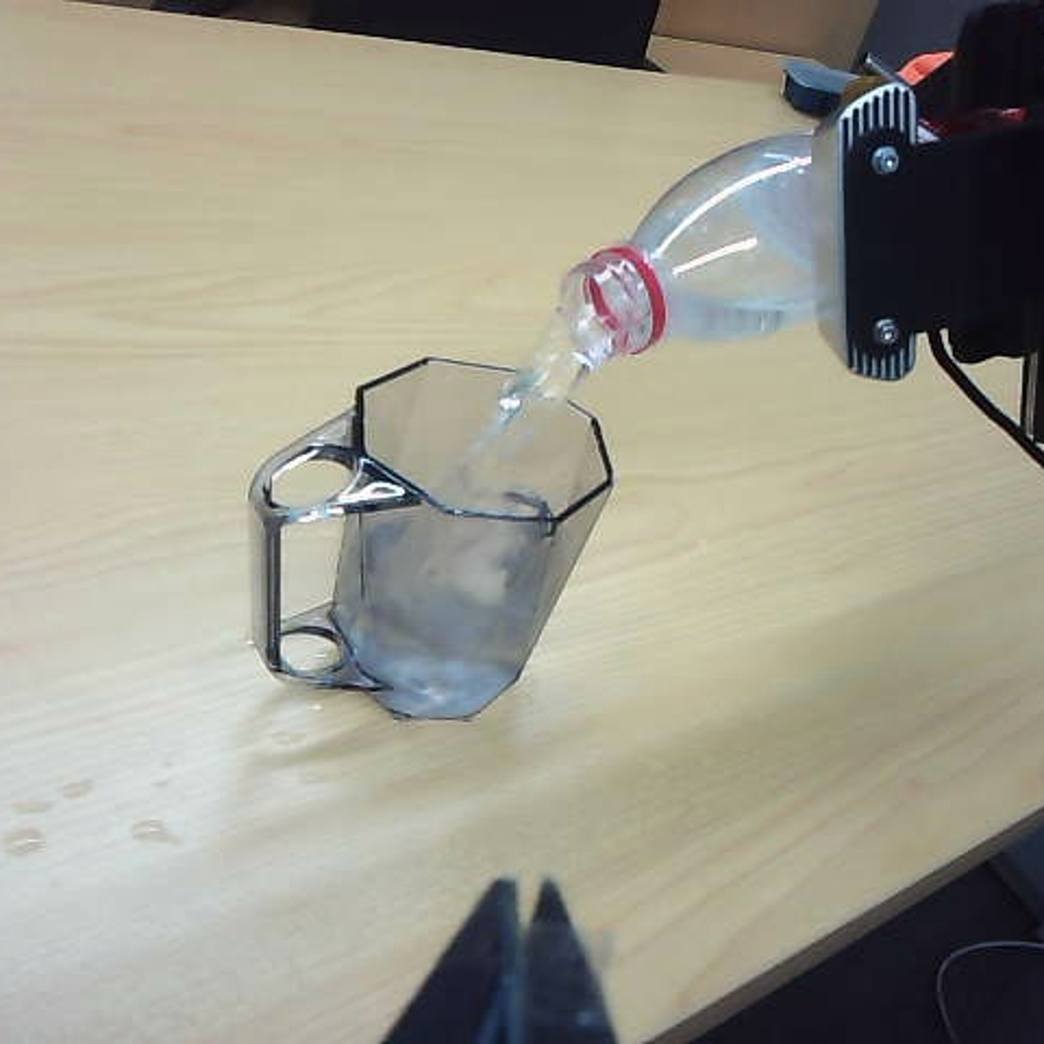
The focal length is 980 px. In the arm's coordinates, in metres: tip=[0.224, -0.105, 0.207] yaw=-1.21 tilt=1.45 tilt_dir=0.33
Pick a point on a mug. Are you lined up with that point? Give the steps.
Mug: pixel (440, 555)
Where the gripper would land, going straight down: below the picture
Error right in the picture ≈ -0.022 m
Error up in the picture ≈ 0.170 m
Picture right, in the arm's axes = (cos(yaw), sin(yaw)) = (cos(-1.21), sin(-1.21)) = (0.353, -0.936)
Picture up, in the arm's axes = (-sin(yaw), cos(yaw)) = (0.936, 0.353)
Move = error right × picture right + error up × picture up = -0.022 × (0.353, -0.936) + 0.170 × (0.936, 0.353) = (0.151, 0.081) m
Goal = tip + move = (0.224, -0.105) + (0.151, 0.081) = (0.375, -0.024) m
Length of the move = √(0.151² + 0.081²) = 0.171 m
Lined up (within 0.02 m)? 0.171 ≥ 0.02, so no
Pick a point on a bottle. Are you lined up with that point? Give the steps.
Bottle: pixel (723, 229)
Where the gripper would land, going straight down: below the picture
Error right in the picture ≈ 0.039 m
Error up in the picture ≈ 0.236 m
Picture right, in the arm's axes = (cos(yaw), sin(yaw)) = (cos(-1.21), sin(-1.21)) = (0.353, -0.936)
Picture up, in the arm's axes = (-sin(yaw), cos(yaw)) = (0.936, 0.353)
Move = error right × picture right + error up × picture up = 0.039 × (0.353, -0.936) + 0.236 × (0.936, 0.353) = (0.235, 0.047) m
Goal = tip + move = (0.224, -0.105) + (0.235, 0.047) = (0.459, -0.058) m
Length of the move = √(0.235² + 0.047²) = 0.240 m
Lined up (within 0.02 m)? 0.240 ≥ 0.02, so no
